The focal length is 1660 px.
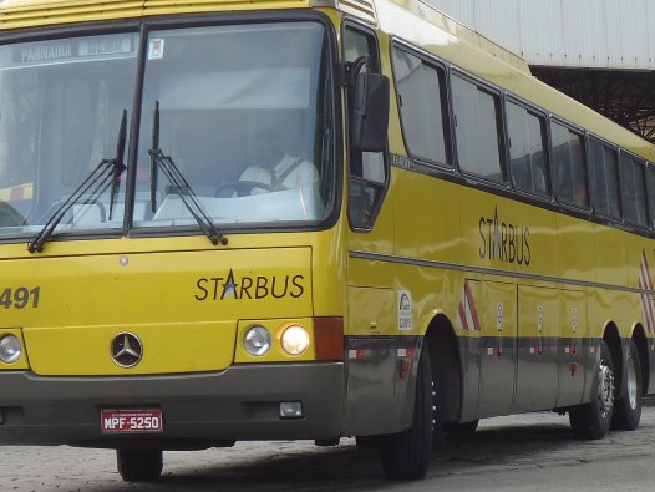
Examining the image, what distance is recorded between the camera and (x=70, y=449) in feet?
56.8

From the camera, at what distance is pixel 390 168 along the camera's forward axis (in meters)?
10.7

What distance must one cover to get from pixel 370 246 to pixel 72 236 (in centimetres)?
183

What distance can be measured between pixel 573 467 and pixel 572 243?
350cm

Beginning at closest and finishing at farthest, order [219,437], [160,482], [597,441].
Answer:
[219,437]
[160,482]
[597,441]

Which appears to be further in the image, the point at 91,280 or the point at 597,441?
the point at 597,441

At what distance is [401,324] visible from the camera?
10.8m

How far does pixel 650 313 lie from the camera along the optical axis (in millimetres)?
18900

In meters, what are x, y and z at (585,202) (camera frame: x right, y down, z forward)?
(2.53, -0.43, 16.29)

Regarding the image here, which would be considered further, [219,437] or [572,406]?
[572,406]

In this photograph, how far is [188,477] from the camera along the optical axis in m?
12.5

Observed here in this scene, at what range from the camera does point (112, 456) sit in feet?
51.2

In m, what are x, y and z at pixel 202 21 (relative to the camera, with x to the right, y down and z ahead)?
(-0.77, -1.37, 10.14)

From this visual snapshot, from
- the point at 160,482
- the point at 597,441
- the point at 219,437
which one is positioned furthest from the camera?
the point at 597,441

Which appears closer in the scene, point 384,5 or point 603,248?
point 384,5

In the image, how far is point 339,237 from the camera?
9776mm

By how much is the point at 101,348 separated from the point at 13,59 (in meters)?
2.01

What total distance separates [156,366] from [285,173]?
1.37 m

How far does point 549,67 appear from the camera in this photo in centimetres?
2958

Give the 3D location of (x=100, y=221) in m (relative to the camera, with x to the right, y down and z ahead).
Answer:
(-1.37, -0.15, 9.98)

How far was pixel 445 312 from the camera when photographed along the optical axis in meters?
11.7

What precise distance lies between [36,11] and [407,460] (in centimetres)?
383

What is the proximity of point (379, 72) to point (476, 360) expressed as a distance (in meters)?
2.61
